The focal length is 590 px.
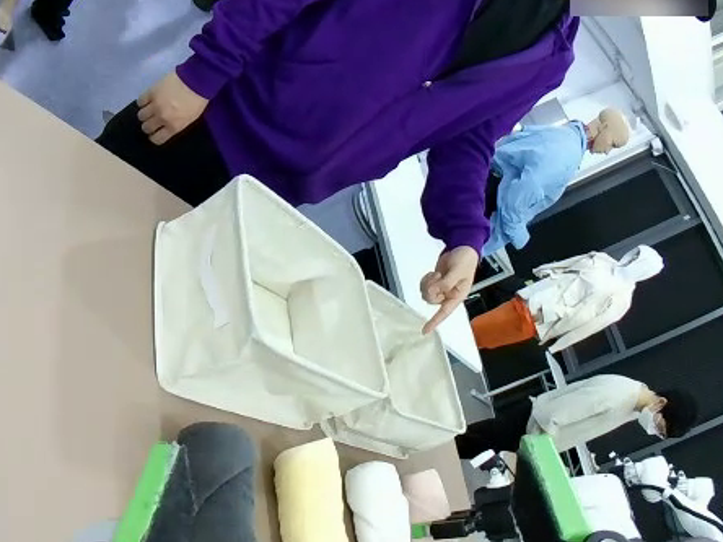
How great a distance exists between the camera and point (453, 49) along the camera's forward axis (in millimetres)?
743

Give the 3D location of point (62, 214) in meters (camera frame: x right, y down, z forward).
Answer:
(-0.302, -0.060, 0.544)

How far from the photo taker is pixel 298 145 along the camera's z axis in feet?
2.71

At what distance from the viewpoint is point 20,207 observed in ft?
1.62

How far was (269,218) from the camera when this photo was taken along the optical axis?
2.356 ft

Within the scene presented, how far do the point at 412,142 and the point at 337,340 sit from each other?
314 millimetres

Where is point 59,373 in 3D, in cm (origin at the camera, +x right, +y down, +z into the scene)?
(-26.5, 8.9, 46.6)

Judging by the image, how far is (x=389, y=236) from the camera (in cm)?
158.4

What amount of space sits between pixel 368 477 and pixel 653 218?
4.46 metres

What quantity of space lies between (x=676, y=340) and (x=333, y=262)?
425.0cm

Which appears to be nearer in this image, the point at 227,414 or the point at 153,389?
the point at 153,389

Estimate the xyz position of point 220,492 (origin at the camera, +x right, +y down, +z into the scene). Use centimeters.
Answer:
(-12.5, 19.7, 49.2)

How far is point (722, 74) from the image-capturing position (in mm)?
3995

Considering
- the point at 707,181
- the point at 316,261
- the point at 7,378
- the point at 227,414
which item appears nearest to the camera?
the point at 7,378

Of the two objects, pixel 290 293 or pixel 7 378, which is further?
pixel 290 293

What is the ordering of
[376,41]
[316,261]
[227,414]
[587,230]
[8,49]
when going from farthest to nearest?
[587,230] > [8,49] > [316,261] > [376,41] > [227,414]

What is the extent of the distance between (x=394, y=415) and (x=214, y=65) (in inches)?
20.75

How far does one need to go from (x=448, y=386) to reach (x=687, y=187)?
423.4 cm

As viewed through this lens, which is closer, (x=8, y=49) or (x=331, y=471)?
(x=331, y=471)

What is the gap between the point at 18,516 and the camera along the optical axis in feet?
1.21

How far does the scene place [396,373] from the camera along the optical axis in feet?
3.59

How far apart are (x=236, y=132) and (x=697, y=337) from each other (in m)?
4.39

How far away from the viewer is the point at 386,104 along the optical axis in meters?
0.80
